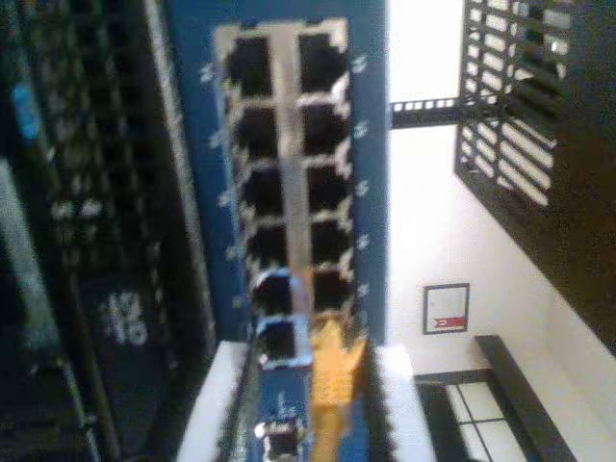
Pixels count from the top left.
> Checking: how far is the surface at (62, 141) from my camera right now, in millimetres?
About 111 millimetres.
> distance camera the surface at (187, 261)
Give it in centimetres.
The camera is 12.7 centimetres from the surface at (187, 261).
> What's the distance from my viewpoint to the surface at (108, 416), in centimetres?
14.3 centimetres, roughly.
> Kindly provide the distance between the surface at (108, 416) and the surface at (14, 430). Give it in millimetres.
Approximately 22 millimetres.
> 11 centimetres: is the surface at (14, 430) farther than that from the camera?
yes
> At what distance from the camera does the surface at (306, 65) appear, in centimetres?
It's roughly 12.4 centimetres from the lens.
